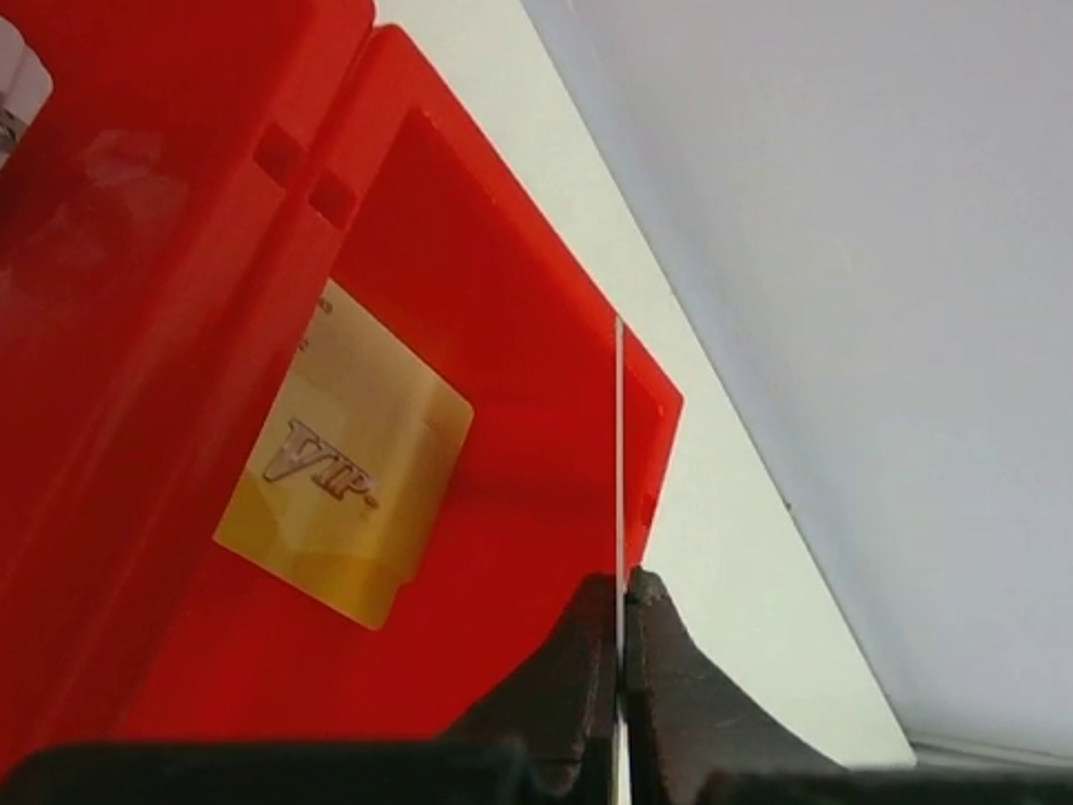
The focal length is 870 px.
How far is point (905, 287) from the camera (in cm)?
35.9
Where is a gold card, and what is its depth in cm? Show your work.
Pixel: (344, 482)
Endpoints: (300, 586), (406, 350)
Size in pixels = √((406 - 300)² + (586 - 350)²) = 259 px
Actual size ≈ 6.4 cm
Distance = focal length · actual size / size in pixels = 870 · 6.4 / 259 = 21.5 cm
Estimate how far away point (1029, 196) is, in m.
0.30
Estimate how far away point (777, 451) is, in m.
0.49
